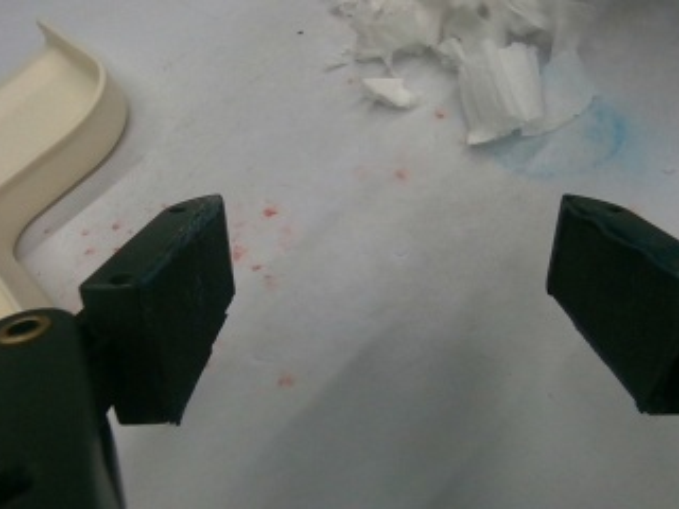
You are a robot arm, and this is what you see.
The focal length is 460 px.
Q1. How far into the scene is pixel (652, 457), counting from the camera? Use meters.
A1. 0.098 m or so.

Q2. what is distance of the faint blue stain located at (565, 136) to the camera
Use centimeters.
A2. I'd estimate 14.6 cm.

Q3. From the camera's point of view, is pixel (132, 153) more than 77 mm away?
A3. Yes

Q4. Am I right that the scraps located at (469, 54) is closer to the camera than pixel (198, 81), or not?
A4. Yes

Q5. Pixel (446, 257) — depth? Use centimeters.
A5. 13.5 cm from the camera.

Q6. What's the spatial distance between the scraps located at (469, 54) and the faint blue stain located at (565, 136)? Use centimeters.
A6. Roughly 5.1 cm in a straight line.

